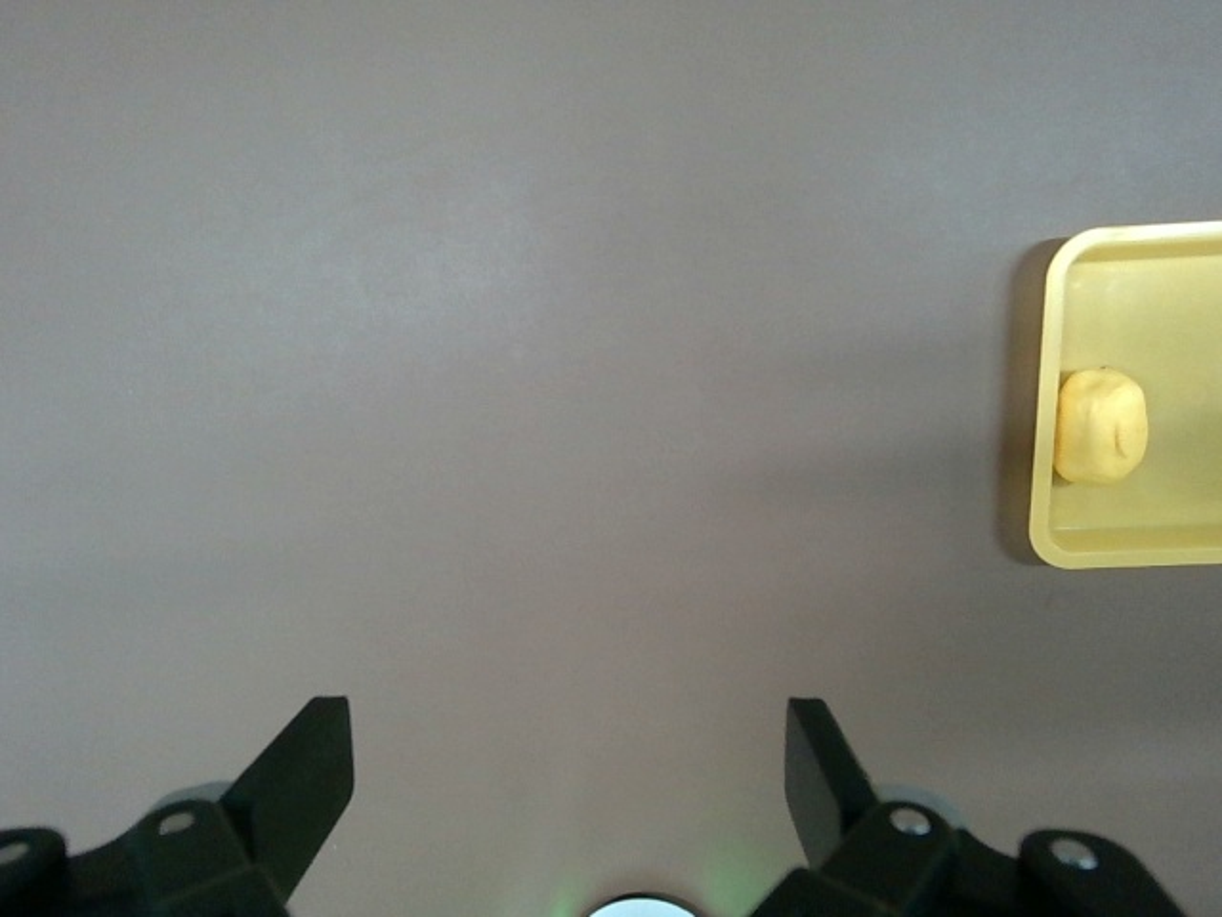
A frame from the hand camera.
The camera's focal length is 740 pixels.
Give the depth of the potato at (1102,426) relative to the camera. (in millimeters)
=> roughly 545 mm
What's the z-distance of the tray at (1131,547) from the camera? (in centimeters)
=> roughly 59.0 cm
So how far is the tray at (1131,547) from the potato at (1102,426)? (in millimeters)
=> roughly 117 mm
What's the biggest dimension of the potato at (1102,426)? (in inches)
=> roughly 3.5 in
